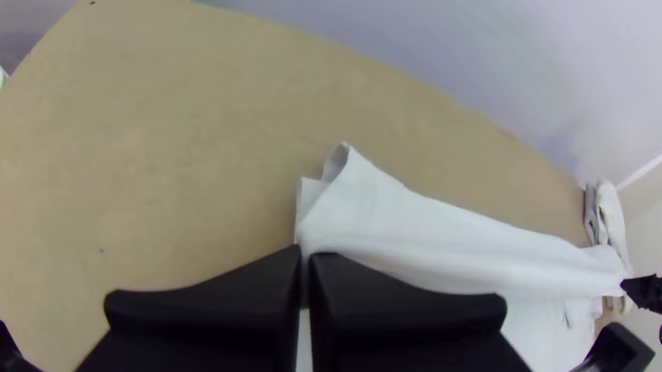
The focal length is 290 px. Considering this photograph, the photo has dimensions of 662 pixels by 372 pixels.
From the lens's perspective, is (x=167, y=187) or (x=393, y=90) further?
(x=393, y=90)

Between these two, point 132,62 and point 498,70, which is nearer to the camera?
point 132,62

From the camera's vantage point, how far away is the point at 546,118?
0.47 m

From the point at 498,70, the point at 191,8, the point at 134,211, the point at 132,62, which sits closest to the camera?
the point at 134,211

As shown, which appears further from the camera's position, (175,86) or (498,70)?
(498,70)

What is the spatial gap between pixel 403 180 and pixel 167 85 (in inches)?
8.06

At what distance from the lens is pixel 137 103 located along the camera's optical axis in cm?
16.6

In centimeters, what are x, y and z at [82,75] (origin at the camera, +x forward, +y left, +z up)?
(15.2, 19.6, 8.8)

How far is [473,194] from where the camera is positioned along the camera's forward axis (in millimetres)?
275

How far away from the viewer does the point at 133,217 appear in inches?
5.46

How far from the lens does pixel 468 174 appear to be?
0.29 m

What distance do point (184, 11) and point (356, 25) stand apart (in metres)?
0.23

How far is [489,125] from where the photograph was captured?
14.26 inches

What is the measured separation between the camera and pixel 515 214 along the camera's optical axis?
0.30 m

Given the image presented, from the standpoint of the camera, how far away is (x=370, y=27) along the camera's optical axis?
1.149 feet

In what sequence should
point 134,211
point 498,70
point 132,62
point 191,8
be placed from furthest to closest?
point 498,70
point 191,8
point 132,62
point 134,211

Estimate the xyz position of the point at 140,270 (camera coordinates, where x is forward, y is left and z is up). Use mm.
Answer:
(130, 104, -48)

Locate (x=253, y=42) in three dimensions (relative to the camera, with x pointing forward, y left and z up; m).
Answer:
(0.237, 0.070, 0.135)

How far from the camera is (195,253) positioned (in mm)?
148

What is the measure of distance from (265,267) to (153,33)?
24.5 centimetres

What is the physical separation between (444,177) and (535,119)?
1.298ft

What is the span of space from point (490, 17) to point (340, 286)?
16.87 inches

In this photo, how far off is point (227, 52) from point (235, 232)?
0.16 m
